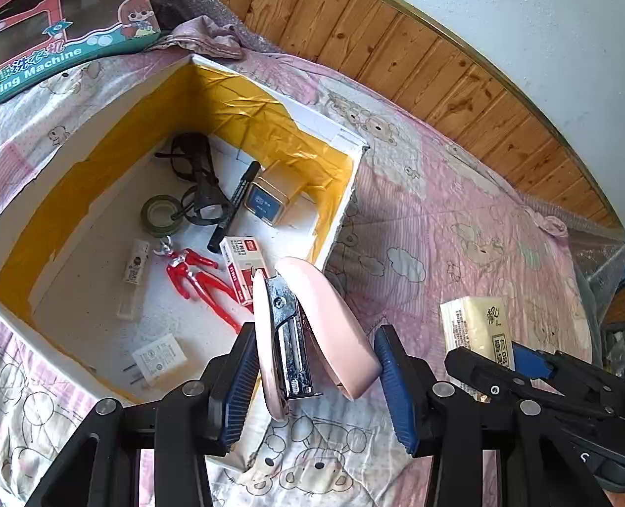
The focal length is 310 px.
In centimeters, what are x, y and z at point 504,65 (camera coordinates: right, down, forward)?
(39.6, -39.1, 44.8)

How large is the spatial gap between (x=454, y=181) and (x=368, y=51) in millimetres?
326

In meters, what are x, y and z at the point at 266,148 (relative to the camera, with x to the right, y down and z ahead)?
(-0.055, -0.126, 0.347)

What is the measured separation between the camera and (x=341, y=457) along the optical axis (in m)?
0.257

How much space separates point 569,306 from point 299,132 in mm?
819

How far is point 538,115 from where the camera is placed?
0.501 metres

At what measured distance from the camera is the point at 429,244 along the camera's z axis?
0.450 metres

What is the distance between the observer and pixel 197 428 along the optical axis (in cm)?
6.6

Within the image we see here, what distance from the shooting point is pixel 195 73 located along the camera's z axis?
278mm

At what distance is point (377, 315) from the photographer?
353 mm

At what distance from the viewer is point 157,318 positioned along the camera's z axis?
0.253 metres

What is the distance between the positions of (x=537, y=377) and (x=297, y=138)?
12.64 inches

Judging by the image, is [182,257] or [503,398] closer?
[503,398]

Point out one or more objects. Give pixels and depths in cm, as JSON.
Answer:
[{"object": "black marker", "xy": [237, 204], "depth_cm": 33.0}, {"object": "cardboard box", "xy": [71, 174], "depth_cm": 19.0}, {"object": "small tin", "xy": [264, 204], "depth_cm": 32.8}, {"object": "staple carton", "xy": [242, 268], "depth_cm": 28.7}, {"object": "pink stapler", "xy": [313, 327], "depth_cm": 10.2}, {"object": "white charger", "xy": [158, 359], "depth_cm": 22.0}]

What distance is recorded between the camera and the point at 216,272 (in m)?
0.297

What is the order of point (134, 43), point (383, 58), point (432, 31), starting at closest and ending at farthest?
point (134, 43)
point (432, 31)
point (383, 58)

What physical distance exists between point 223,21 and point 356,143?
460 mm

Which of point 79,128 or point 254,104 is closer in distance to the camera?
point 79,128
